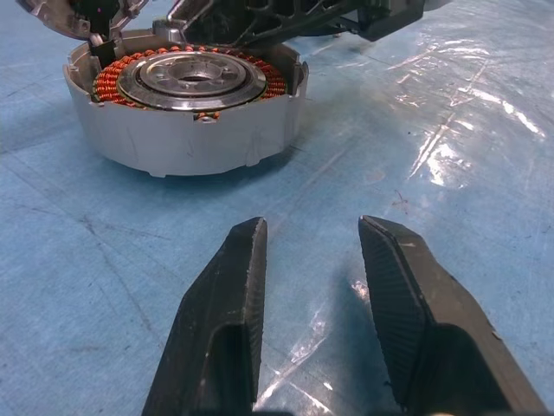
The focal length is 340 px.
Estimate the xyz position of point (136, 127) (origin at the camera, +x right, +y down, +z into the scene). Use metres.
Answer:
(-0.045, -0.026, 0.109)

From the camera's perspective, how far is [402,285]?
0.067m

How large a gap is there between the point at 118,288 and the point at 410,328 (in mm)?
77

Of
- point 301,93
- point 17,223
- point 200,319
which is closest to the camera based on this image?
point 200,319

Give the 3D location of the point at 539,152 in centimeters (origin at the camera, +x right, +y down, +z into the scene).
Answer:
(13.3, -2.9, 17.1)

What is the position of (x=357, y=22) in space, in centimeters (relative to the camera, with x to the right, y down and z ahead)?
(3.4, -7.8, 14.2)

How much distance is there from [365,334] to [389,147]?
0.325 ft

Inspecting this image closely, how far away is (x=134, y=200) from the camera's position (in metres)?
0.121

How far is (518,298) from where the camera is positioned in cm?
10.4

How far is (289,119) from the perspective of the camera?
0.130m

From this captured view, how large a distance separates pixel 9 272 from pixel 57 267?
12mm

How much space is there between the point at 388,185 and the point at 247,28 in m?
0.086

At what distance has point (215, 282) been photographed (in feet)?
0.219

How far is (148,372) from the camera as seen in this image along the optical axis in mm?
80

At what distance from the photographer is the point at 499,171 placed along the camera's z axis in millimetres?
156

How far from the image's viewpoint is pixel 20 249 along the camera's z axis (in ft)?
0.334

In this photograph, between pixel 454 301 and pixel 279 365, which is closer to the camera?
pixel 454 301

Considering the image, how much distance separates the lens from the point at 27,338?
8.3 centimetres

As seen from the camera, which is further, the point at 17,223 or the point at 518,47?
the point at 518,47

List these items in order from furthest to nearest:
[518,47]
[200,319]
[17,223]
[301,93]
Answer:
[518,47], [301,93], [17,223], [200,319]

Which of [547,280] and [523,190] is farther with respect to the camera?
[523,190]

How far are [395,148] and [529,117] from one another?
104 millimetres

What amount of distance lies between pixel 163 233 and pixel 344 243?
0.060 m
